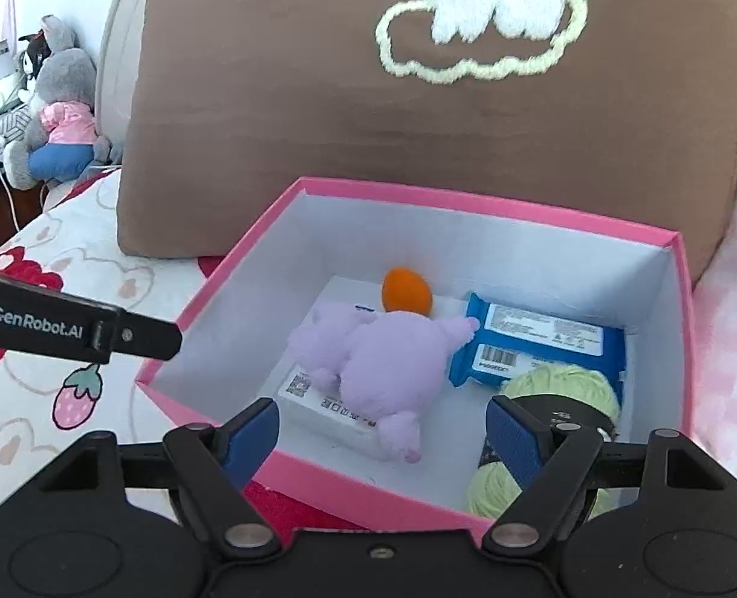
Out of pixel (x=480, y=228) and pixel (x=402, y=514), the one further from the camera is pixel (x=480, y=228).
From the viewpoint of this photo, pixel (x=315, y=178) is 33.3cm away.
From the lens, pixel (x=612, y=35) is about 20.3cm away.
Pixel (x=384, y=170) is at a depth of 31.3cm.
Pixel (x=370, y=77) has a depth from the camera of 29.5cm.
